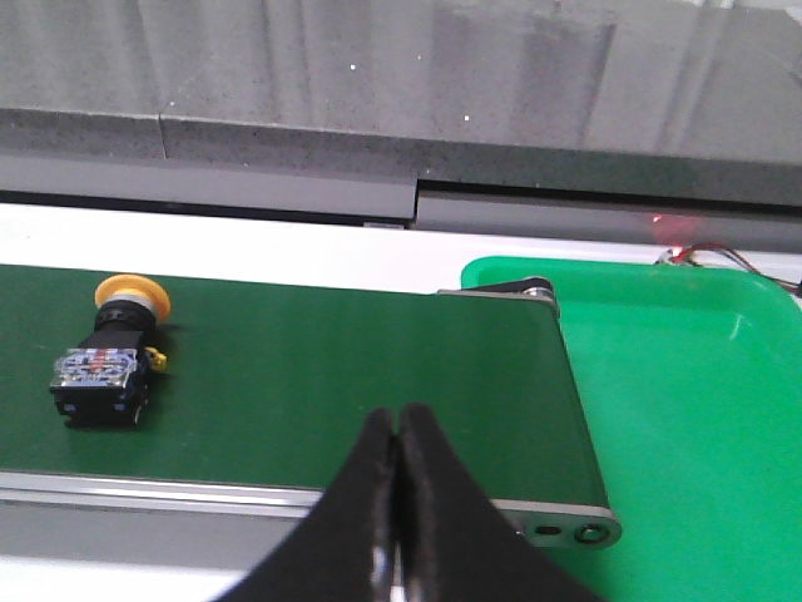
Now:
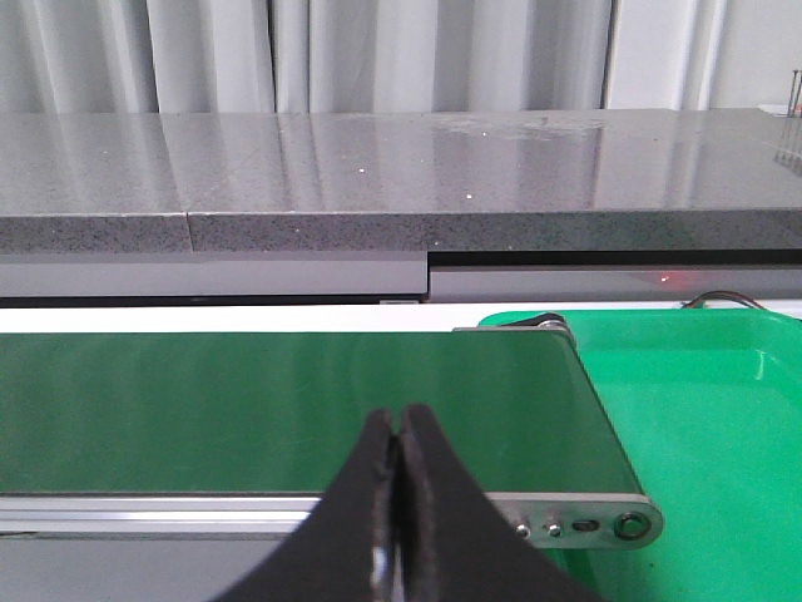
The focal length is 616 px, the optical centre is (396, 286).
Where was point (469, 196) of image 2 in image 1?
[466, 117]
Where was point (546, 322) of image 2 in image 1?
[533, 290]
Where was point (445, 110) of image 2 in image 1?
out of view
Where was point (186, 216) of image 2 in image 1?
[158, 119]
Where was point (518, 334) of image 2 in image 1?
[503, 302]
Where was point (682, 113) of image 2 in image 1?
[704, 11]
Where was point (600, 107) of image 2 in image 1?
out of view
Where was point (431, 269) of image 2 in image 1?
[420, 193]
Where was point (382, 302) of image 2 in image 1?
[366, 225]
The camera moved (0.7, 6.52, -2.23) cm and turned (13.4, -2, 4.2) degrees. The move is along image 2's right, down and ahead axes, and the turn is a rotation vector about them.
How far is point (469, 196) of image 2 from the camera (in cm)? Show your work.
Same point in image 1: (466, 117)
Lens distortion: small
Corrected for the turn = (466, 117) rotated by (-13.4, 2, -4.2) degrees = (478, 259)
Disparity in y = 259 - 196 = 63 px
Pixels from centre = 259 - 286 = -27 px
Depth = (focal length * move down - pixels from centre * move ahead) / disparity = (616 * 6.52 - (-27) * (-2.23)) / 63 = (4016.32 - 60.21) / 63 = 3956.11 / 63 = 62.8 cm
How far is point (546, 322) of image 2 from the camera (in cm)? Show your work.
Same point in image 1: (533, 290)
Lens distortion: small
Corrected for the turn = (533, 290) rotated by (-13.4, 2, -4.2) degrees = (565, 426)
Disparity in y = 426 - 322 = 104 px
Pixels from centre = 426 - 286 = 140 px
Depth = (focal length * move down - pixels from centre * move ahead) / disparity = (616 * 6.52 - 140 * (-2.23)) / 104 = (4016.32 - (-312.2)) / 104 = 4328.52 / 104 = 41.6 cm
